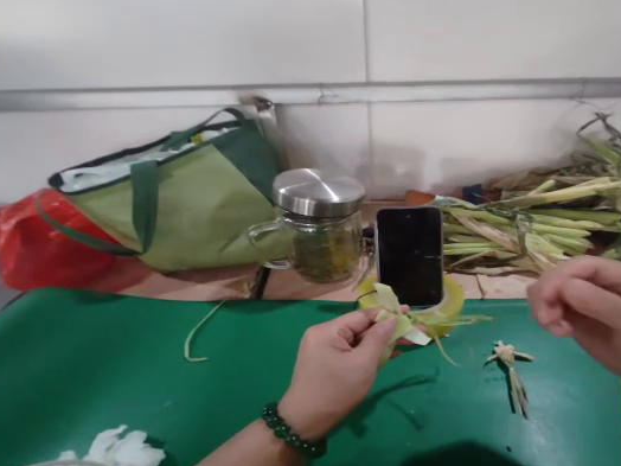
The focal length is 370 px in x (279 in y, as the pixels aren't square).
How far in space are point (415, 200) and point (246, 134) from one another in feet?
1.225

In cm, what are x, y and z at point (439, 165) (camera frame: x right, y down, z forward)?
(24.7, -16.9, 68.5)

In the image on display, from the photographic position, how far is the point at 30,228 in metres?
0.607

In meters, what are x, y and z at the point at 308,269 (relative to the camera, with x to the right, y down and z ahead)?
(0.000, 0.068, 0.510)

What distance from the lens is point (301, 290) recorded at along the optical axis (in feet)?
1.661

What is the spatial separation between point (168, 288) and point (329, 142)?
0.404 m

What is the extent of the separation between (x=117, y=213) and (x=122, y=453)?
0.305m

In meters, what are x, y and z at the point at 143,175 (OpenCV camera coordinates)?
(-0.167, -0.077, 0.432)

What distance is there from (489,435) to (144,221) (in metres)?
0.450

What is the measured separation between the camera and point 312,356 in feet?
0.838

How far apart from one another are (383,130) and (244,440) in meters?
0.608

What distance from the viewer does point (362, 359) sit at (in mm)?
248

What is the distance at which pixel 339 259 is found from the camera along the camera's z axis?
491 millimetres

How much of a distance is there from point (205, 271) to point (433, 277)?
36.3 cm

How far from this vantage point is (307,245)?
47.9 centimetres

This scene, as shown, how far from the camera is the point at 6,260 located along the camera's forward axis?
21.94 inches

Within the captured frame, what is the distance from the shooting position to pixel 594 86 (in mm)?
529

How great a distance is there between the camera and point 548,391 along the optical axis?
30.5 centimetres
